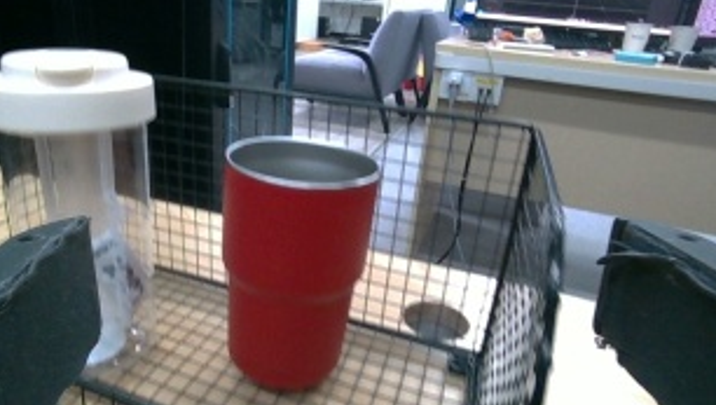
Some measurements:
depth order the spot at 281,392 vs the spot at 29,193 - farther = the spot at 281,392
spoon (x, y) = can't see any spoon
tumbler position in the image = 300,261
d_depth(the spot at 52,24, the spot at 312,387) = 984mm
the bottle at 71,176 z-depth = 230mm
